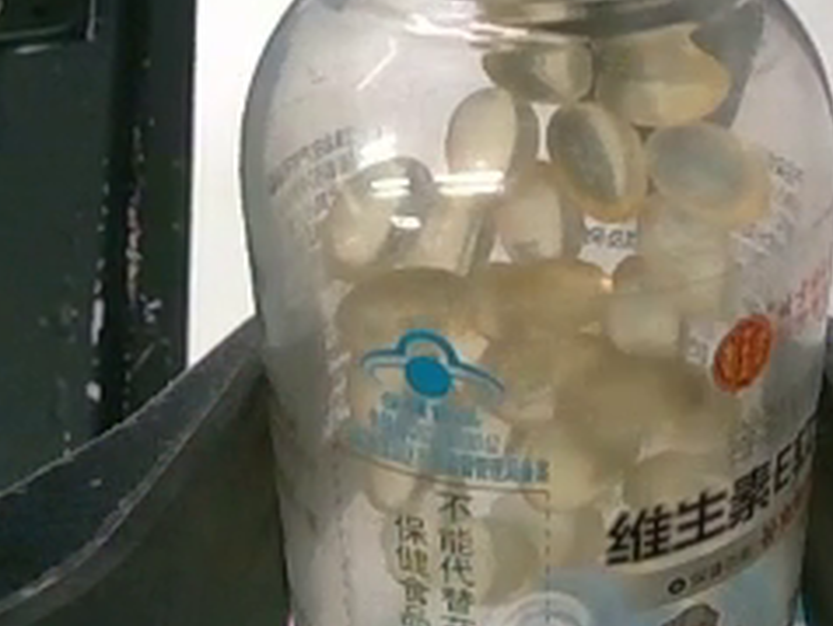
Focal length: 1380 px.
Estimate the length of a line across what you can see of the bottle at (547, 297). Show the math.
True span ≈ 5.0 cm
Edge pixels: (257, 297), (824, 297)
Span in pixels = 824 - 257 = 567 px
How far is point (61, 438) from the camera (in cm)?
44.2
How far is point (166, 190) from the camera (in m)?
0.482
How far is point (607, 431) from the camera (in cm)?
10.8
